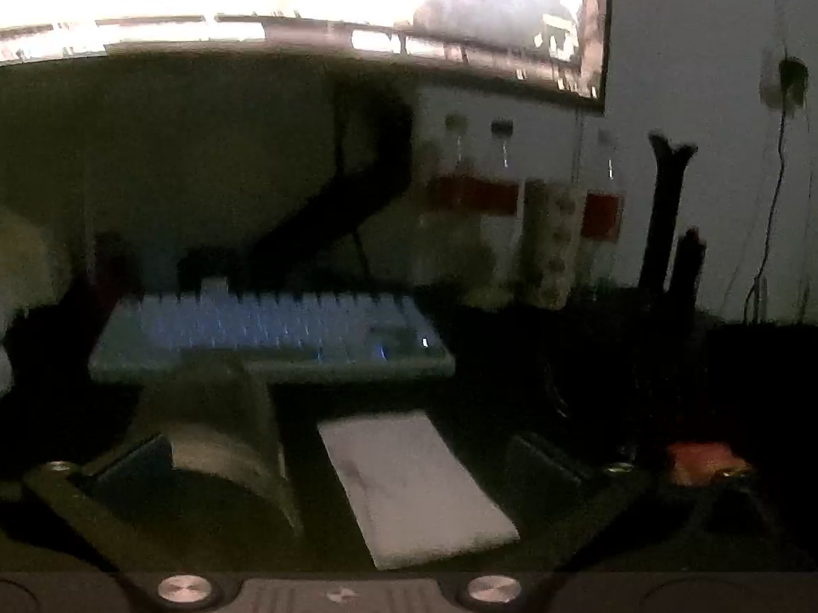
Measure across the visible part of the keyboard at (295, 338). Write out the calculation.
Real span ≈ 30.6 cm
Opposite edges: (99, 338), (438, 338)
Span in the image = 438 - 99 = 339 px
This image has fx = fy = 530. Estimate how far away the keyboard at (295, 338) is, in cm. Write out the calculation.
Distance from the camera = focal length * real span / span in the image = 530 * 30.6 / 339 = 47.8 cm
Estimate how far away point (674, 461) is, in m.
0.278
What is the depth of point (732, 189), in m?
0.797
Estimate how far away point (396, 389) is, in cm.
41.8
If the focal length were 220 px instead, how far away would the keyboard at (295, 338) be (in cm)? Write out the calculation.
Distance from the camera = focal length * real span / span in the image = 220 * 30.6 / 339 = 19.9 cm
